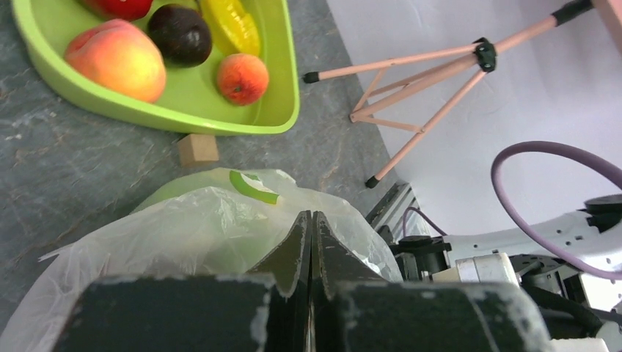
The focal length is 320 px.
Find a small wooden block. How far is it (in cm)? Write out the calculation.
Location: (198, 149)
Edges: (179, 152), (216, 144)
Size in the image = √((216 − 179)² + (152 − 144)²) = 38 px
True size ≈ 4.0 cm
Distance = focal length × true size ÷ size in the image = 320 × 4.0 ÷ 38 = 33.7 cm
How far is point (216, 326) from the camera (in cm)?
3.0
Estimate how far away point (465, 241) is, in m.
0.455
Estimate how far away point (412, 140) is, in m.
0.612
